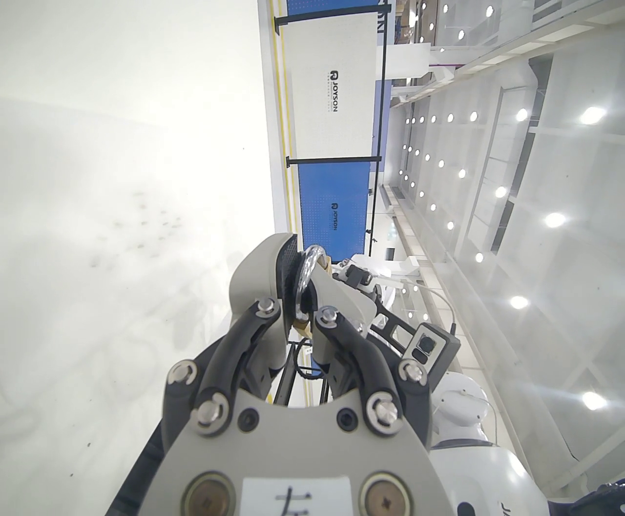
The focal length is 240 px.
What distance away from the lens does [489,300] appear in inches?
350.59

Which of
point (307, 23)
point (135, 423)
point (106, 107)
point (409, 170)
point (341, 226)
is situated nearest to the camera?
point (106, 107)

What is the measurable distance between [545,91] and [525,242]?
5099 millimetres

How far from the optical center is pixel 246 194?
0.508 meters

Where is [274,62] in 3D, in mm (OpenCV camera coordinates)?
(-318, -2102, 2411)

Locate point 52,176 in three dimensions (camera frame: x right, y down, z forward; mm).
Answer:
(-187, -61, 159)

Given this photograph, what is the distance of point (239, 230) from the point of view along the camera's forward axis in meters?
0.491

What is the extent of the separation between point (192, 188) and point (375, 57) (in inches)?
115.78

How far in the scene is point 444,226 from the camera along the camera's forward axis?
10.913 metres

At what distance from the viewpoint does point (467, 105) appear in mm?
9711

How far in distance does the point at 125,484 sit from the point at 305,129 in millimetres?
3177

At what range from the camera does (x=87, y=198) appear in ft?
0.615

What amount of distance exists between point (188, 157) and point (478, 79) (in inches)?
540.22

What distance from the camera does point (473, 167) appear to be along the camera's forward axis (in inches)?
376.00

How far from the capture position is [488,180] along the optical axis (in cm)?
920.4

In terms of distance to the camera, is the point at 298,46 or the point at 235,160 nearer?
the point at 235,160

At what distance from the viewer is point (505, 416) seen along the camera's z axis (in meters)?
6.996

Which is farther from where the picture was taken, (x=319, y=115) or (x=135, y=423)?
(x=319, y=115)

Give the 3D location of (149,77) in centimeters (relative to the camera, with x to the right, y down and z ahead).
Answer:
(-16.3, -19.1, 23.2)

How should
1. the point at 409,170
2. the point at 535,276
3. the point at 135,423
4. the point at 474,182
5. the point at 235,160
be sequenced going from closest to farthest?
the point at 135,423
the point at 235,160
the point at 535,276
the point at 474,182
the point at 409,170

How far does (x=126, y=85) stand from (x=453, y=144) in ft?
43.984

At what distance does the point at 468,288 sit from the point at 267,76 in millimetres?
10618

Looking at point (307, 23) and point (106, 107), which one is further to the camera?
point (307, 23)
